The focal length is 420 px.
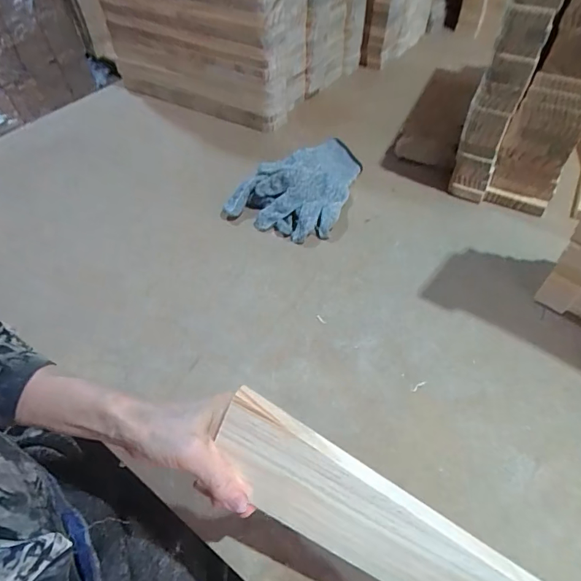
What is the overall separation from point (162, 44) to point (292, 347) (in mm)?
650

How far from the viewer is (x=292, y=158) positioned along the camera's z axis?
61.1 cm

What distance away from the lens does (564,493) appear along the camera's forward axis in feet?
1.148

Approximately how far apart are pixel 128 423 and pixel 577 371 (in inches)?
16.74

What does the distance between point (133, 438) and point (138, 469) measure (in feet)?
0.363

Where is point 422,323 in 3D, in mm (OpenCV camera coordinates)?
(147, 37, 471)

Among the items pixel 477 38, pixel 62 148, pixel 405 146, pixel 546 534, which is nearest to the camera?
pixel 546 534

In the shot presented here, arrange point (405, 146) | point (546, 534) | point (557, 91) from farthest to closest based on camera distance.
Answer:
point (405, 146) > point (557, 91) > point (546, 534)

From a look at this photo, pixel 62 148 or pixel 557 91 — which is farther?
pixel 62 148

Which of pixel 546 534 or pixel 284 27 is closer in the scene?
pixel 546 534

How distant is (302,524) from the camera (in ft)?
0.894

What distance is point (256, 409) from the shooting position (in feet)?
0.871

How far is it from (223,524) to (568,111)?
0.570 meters

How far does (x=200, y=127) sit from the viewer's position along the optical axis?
852 mm

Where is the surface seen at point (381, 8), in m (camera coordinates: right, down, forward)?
(0.174, -0.540, 0.835)

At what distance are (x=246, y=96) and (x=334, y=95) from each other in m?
0.202

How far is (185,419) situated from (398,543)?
158mm

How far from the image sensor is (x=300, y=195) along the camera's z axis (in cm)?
59.5

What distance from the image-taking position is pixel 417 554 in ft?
0.837

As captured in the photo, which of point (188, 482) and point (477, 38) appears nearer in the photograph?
point (188, 482)

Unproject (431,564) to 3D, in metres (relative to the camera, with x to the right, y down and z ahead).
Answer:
(0.087, 0.168, 0.254)

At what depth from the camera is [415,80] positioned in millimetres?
962

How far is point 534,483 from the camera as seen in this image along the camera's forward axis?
356 mm
